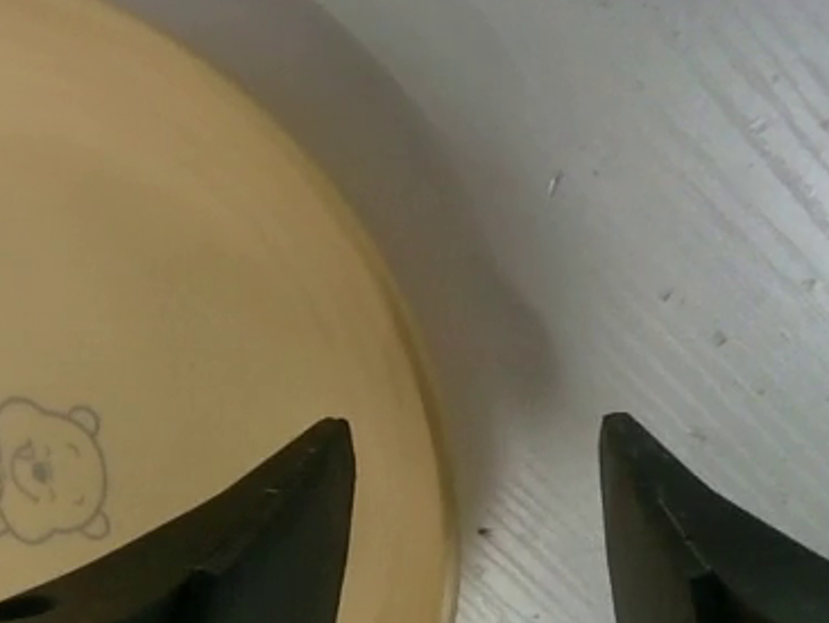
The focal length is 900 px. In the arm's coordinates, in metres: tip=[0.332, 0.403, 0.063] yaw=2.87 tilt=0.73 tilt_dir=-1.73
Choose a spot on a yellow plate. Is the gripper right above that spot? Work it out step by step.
Yellow plate: pixel (78, 288)
Spot straight below the gripper: (495, 394)
Offset right in the picture ≈ -0.084 m
Offset up in the picture ≈ 0.022 m
Picture right, in the arm's axes = (cos(yaw), sin(yaw)) = (cos(2.87), sin(2.87)) = (-0.963, 0.268)
Picture up, in the arm's axes = (-sin(yaw), cos(yaw)) = (-0.268, -0.963)
Move = offset right * picture right + offset up * picture up = -0.084 * (-0.963, 0.268) + 0.022 * (-0.268, -0.963) = (0.075, -0.044) m
New position = tip + move = (0.332, 0.403) + (0.075, -0.044) = (0.407, 0.359) m
Distance to move = sqrt(0.075^2 + (-0.044)^2) = 0.087 m
Lined up (within 0.02 m)? 0.087 >= 0.02, so no
